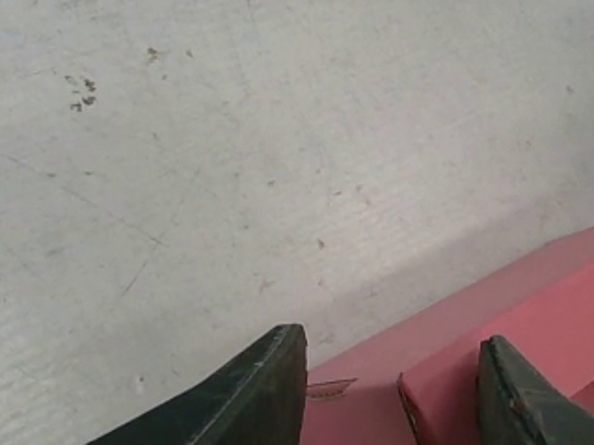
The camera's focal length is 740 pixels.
Given point (216, 241) and point (591, 168), the farther one from the lens is point (591, 168).
The scene depth at point (533, 69) is 0.30 metres.
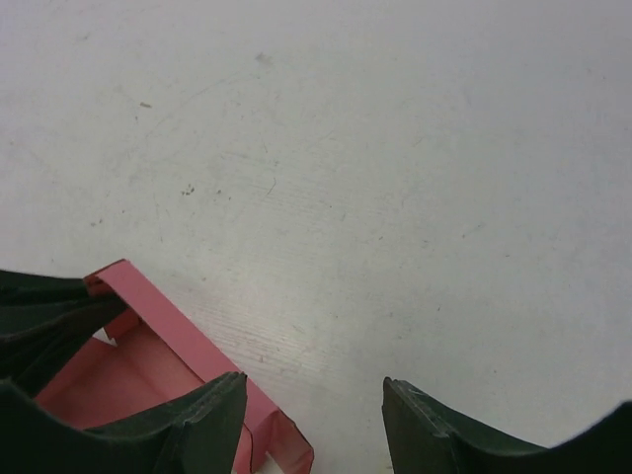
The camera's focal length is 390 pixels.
Given point (576, 79) and point (355, 427), the farther one from the lens is point (576, 79).
The scene depth at point (567, 263) is 0.30 metres.
